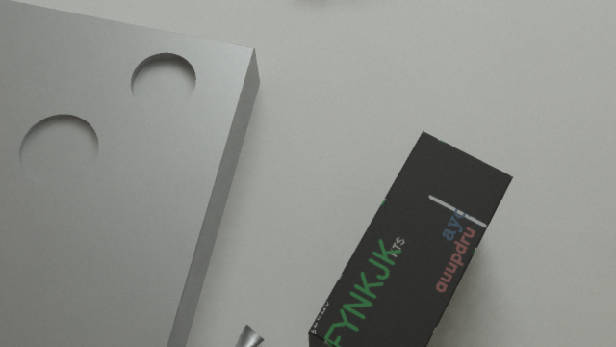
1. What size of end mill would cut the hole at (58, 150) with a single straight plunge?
0.039 m
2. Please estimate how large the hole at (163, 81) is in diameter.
0.033 m
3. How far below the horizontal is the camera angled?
69 degrees
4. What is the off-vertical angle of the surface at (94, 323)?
90 degrees
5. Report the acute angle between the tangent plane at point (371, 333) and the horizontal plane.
0 degrees
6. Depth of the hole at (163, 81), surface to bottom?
0.006 m
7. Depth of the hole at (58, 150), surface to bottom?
0.004 m
